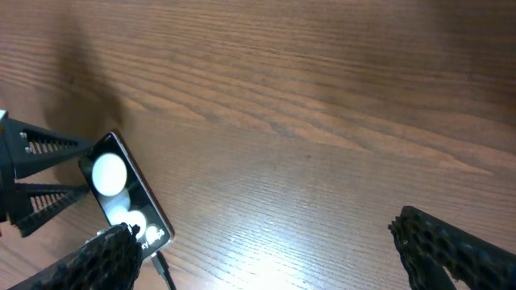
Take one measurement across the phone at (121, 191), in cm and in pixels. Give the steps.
Real size ≈ 16.1 cm
Endpoints: (96, 145), (155, 251)
Apparent size = √((155 - 96)² + (251 - 145)²) = 121 px
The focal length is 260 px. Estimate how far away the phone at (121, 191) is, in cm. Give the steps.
Distance from the camera = focal length × real size / apparent size = 260 × 16.1 / 121 = 34.6 cm
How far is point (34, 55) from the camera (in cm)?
40.1
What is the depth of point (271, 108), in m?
0.29
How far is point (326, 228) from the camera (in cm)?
26.7
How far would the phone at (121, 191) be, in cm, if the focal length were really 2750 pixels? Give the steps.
Distance from the camera = focal length × real size / apparent size = 2750 × 16.1 / 121 = 365.9 cm
